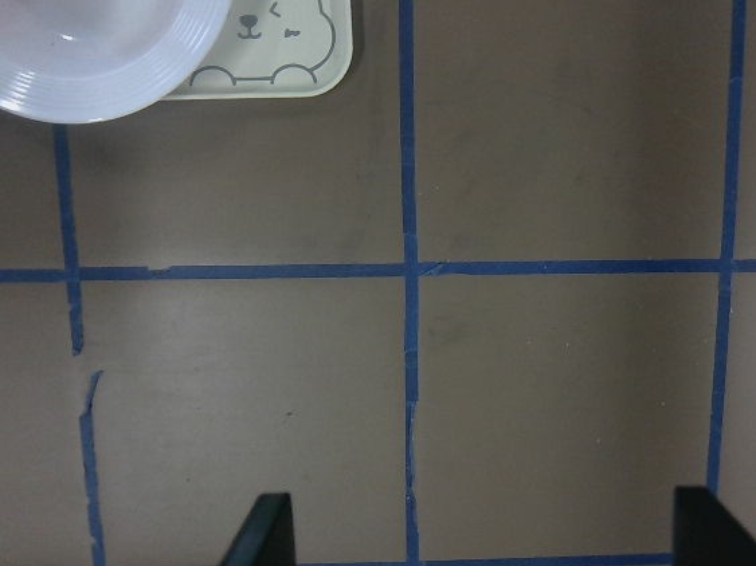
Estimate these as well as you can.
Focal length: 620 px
[request] Compute the lateral displacement of the round plate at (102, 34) from the center of the fingertips.
[reply] 24 cm to the left.
[request] How far away along the pointing direction is the round plate from the gripper fingertips?
[reply] 29 cm.
